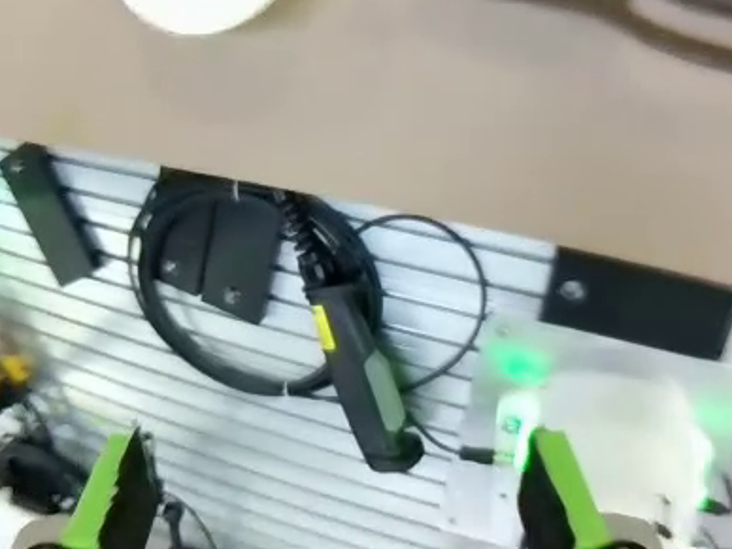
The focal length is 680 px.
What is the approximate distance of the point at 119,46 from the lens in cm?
38.5

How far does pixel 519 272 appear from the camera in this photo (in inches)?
20.63

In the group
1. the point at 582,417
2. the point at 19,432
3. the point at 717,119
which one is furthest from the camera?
the point at 19,432

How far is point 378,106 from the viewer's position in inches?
14.04

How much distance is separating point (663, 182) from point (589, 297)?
0.190 metres

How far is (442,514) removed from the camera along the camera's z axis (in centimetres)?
61.5

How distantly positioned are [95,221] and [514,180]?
17.14 inches

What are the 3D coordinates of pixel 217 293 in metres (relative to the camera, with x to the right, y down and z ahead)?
(-0.130, 0.017, 0.591)

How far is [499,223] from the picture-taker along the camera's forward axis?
1.191 ft

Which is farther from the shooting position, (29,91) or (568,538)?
(29,91)

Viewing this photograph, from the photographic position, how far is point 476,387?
561mm

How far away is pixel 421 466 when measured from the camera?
618 millimetres

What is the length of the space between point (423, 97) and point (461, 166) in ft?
0.137

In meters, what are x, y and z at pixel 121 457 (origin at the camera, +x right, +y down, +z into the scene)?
(-0.046, 0.035, 0.122)

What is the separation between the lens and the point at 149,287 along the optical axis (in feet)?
2.014

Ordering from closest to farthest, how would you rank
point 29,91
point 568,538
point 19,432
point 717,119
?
point 568,538, point 717,119, point 29,91, point 19,432

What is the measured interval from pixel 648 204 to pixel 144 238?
0.427 meters

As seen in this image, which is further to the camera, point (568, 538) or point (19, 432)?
point (19, 432)

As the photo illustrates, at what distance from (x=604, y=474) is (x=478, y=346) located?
168mm

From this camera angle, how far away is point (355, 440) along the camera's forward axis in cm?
57.8

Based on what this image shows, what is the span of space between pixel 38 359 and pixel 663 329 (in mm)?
646

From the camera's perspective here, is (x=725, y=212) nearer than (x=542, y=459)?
No

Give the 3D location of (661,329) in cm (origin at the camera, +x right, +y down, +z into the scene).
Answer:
(22.9, 4.3, 49.7)
